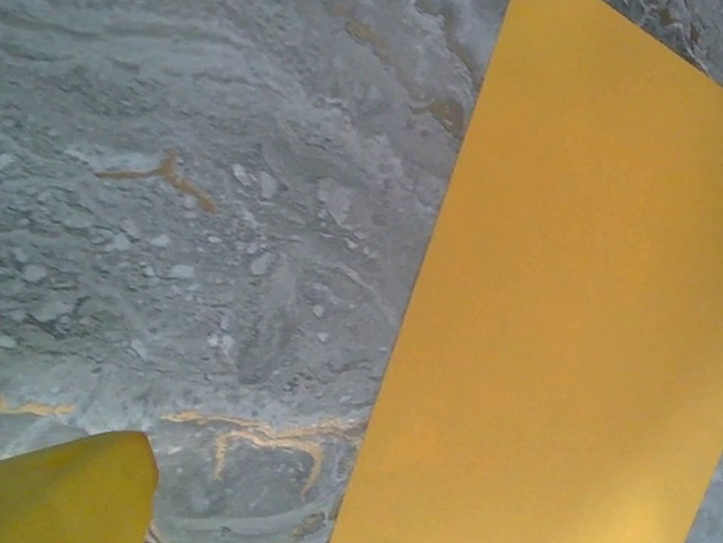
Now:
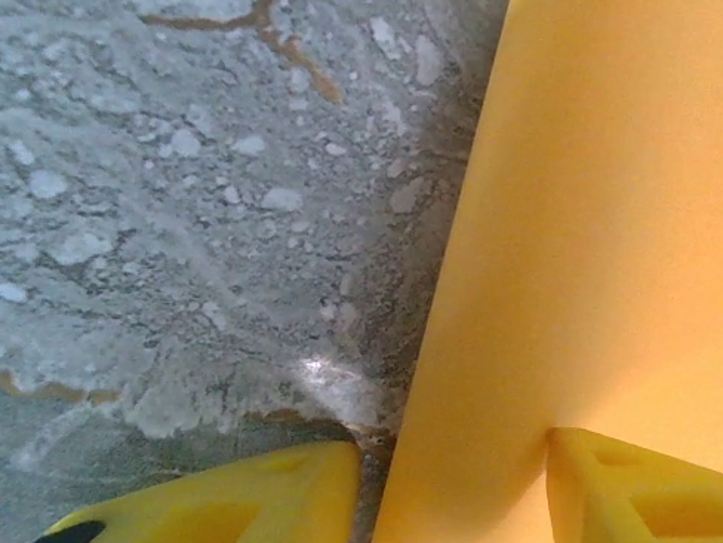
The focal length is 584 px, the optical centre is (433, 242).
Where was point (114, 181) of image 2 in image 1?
[76, 268]
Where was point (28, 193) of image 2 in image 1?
[22, 278]
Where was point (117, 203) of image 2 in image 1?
[78, 281]
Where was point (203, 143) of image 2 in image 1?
[132, 241]
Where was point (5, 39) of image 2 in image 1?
[15, 192]
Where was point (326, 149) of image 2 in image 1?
[208, 239]
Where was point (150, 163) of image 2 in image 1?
[99, 255]
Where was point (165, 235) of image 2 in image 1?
[107, 298]
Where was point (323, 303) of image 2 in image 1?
[210, 335]
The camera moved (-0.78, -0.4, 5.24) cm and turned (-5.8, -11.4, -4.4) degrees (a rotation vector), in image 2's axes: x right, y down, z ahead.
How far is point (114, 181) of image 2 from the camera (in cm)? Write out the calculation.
Match in image 1: (76, 268)
Lens distortion: small
Without the rotation = (76, 268) rotated by (5.8, 11.4, 4.4) degrees = (221, 188)
Parallax in x = 221 - 114 = 107 px
Pixels from centre = 221 - 433 = -212 px
Depth = (focal length * move right - pixels from centre * move ahead) / parallax = (584 * (-0.78) - (-212) * 5.24) / 107 = (-455.52 - (-1110.88)) / 107 = 655.36 / 107 = 6.1 cm
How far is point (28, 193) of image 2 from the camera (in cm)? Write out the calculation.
Match in image 1: (22, 278)
Lens distortion: small
Without the rotation = (22, 278) rotated by (5.8, 11.4, 4.4) degrees = (177, 194)
Parallax in x = 177 - 28 = 149 px
Pixels from centre = 177 - 433 = -256 px
Depth = (focal length * move right - pixels from centre * move ahead) / parallax = (584 * (-0.78) - (-256) * 5.24) / 149 = (-455.52 - (-1341.44)) / 149 = 885.92 / 149 = 5.9 cm
